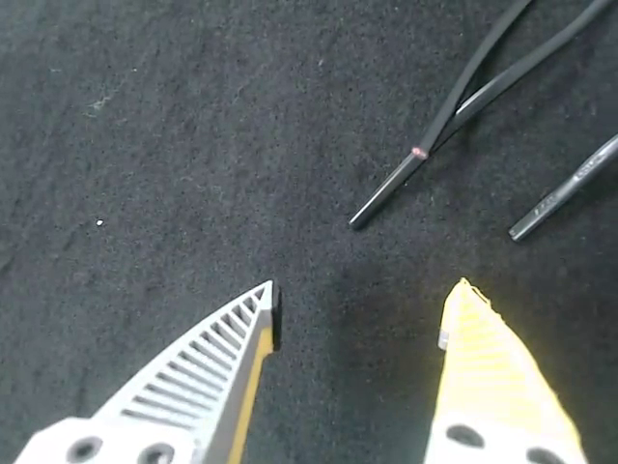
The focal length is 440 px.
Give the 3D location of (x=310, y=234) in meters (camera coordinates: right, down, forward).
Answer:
(0.004, 0.003, 0.151)

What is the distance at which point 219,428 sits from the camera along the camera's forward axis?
81 mm

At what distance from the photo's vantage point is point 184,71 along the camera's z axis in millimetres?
175

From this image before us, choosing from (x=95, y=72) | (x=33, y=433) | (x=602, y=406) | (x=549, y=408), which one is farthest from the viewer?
(x=95, y=72)

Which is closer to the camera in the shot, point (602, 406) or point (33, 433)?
point (602, 406)

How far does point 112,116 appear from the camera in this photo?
180 mm

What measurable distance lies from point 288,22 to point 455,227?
9.8cm

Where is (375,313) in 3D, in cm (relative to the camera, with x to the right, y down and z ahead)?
(2.5, 2.8, 14.1)

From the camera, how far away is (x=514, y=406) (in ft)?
0.266

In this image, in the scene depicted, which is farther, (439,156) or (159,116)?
(159,116)

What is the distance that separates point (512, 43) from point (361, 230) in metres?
0.079

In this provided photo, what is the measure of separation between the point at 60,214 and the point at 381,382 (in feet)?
0.458

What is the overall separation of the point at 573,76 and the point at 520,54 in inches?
0.68

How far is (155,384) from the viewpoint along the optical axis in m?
0.089

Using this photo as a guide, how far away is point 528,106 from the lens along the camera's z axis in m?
0.141

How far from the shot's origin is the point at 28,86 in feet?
0.637

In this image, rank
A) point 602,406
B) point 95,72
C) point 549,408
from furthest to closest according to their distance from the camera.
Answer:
point 95,72 > point 602,406 > point 549,408

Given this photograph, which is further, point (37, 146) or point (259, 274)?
point (37, 146)

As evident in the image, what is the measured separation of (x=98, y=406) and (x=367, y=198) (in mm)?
122

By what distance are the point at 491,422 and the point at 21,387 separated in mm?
170

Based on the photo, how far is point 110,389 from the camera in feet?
0.524

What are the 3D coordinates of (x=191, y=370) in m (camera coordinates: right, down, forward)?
(-0.023, 0.030, 0.093)

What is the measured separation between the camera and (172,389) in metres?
0.088
